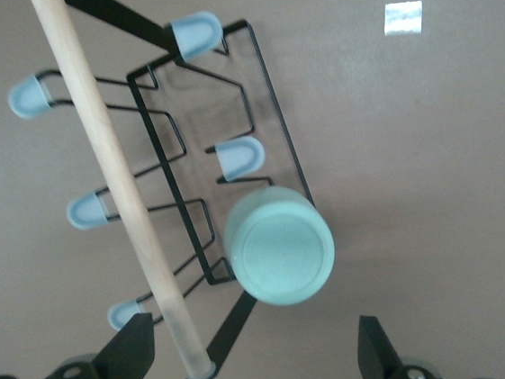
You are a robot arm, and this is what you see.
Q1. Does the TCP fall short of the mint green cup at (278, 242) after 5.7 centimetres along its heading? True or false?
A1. false

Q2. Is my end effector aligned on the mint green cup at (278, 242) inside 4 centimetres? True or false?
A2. true

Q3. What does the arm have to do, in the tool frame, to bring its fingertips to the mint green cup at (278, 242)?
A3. right by 0.9 centimetres, then up by 2.8 centimetres, then forward by 4.6 centimetres

